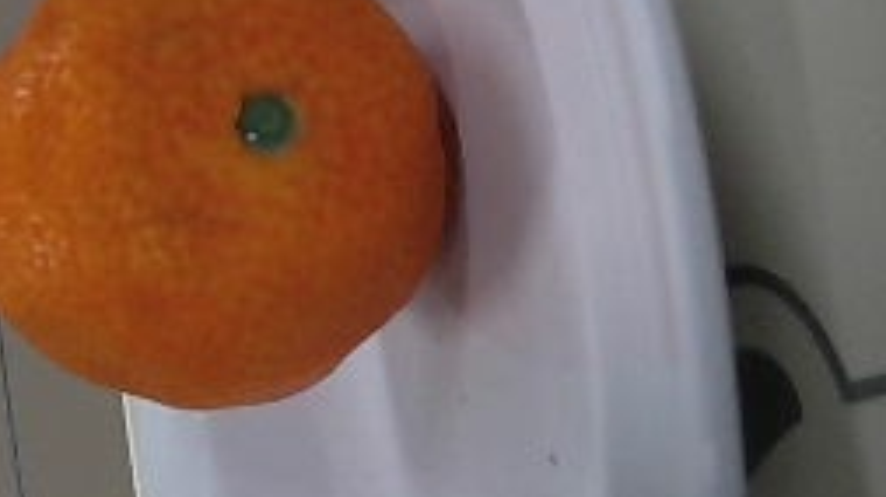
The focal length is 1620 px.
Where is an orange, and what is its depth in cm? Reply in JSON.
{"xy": [208, 166], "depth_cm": 21.0}
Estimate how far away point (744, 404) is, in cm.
19.2
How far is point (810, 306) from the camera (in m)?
0.178
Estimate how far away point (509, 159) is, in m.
0.217
